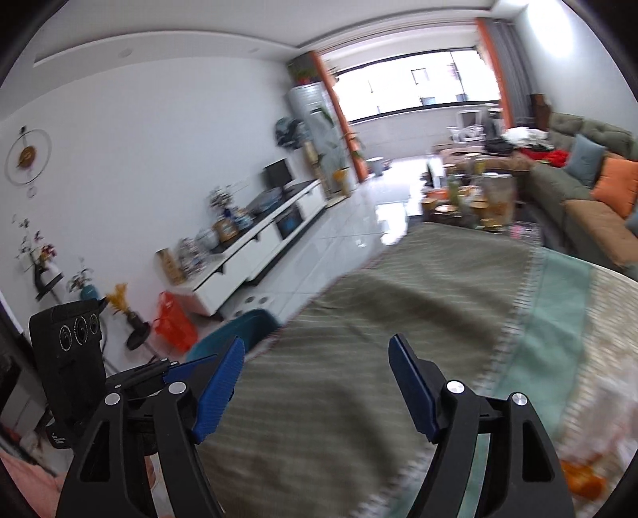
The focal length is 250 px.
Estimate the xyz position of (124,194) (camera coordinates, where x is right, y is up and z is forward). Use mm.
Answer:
(-1326, 561, 1256)

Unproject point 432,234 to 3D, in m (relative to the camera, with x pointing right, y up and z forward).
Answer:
(0.181, 0.063, 0.344)

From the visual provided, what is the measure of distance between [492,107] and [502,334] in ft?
15.055

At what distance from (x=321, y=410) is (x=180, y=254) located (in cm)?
178.5

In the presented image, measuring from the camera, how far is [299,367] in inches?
9.14

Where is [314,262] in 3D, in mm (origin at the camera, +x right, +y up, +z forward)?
(-9, 99, 1954)

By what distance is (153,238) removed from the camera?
4.845 feet

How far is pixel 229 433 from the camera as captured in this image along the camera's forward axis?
18.9 cm

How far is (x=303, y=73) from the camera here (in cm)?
259.6

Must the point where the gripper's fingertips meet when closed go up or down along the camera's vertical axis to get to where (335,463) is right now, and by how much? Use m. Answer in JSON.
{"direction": "down", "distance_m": 0.105}

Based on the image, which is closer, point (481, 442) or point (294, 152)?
point (481, 442)

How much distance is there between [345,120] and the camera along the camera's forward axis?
2.996m

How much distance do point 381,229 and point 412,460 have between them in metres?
2.067

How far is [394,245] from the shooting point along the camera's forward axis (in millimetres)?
362

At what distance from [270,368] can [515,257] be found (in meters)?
0.318

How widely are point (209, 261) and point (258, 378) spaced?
1.666 metres

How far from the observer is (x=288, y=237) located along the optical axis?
2264mm

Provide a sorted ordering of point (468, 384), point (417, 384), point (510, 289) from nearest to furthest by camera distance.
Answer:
point (417, 384) < point (468, 384) < point (510, 289)

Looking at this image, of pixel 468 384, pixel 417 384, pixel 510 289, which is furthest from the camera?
pixel 510 289

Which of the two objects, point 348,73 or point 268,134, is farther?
point 348,73

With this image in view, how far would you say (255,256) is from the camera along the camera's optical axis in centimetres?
192.8

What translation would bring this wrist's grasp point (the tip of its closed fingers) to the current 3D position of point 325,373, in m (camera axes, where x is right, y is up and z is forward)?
(0.008, -0.054, 0.085)

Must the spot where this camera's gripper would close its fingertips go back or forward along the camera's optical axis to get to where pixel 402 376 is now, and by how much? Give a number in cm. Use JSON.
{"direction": "back", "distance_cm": 3.7}

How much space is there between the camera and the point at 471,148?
196.6 centimetres

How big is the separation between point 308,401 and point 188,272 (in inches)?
66.37

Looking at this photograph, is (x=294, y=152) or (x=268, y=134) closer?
(x=268, y=134)

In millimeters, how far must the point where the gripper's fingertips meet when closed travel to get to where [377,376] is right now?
97
